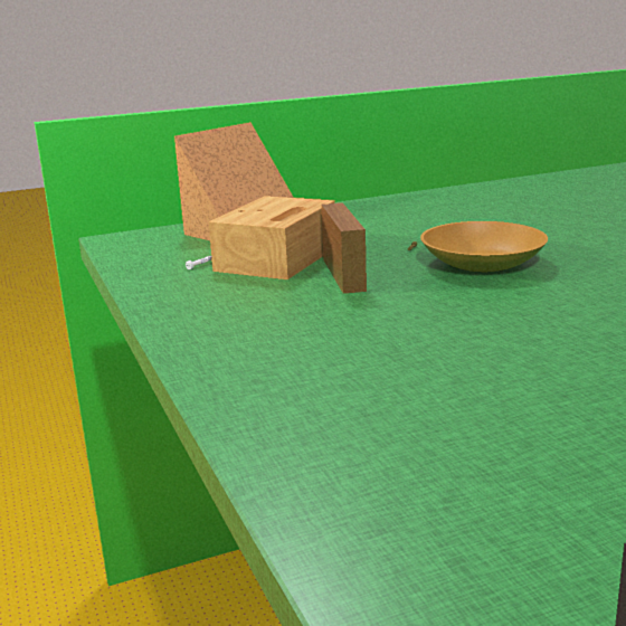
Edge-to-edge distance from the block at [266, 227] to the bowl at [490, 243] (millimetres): 108 millimeters
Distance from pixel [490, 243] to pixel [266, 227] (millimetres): 253 millimeters
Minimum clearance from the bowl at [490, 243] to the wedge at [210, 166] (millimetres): 203 millimeters
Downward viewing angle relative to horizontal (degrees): 21°
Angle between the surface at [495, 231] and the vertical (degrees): 40°
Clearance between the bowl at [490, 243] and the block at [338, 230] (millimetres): 72 millimeters
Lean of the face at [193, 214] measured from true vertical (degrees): 0°
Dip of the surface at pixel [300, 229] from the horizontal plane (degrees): 90°
